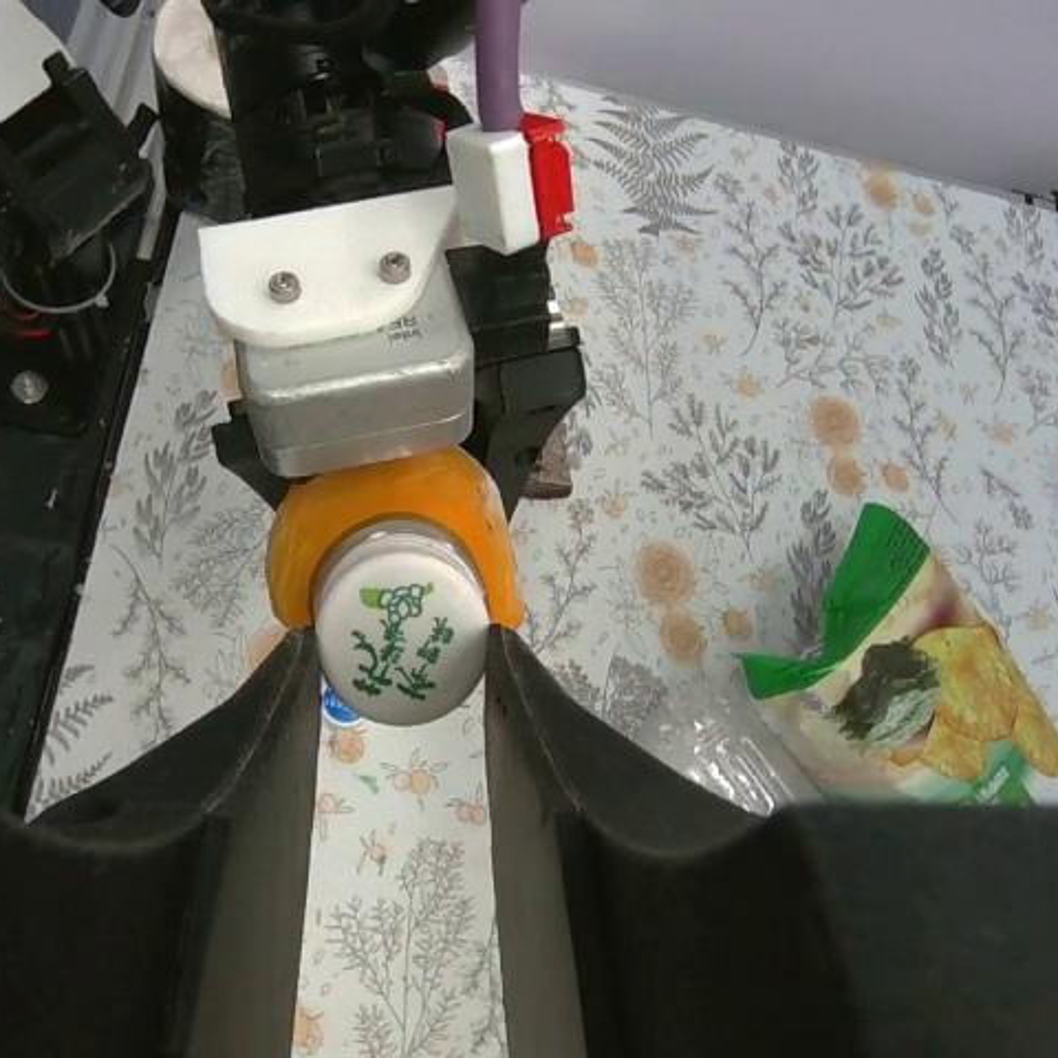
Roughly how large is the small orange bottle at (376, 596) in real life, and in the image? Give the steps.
Physical size ≈ 4.9 cm
Endpoints: (279, 616), (515, 569)
Size in the image = sqrt((515 - 279)^2 + (616 - 569)^2) = 241 px
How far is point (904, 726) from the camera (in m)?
0.417
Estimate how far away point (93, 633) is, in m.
0.462
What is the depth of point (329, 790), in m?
0.460
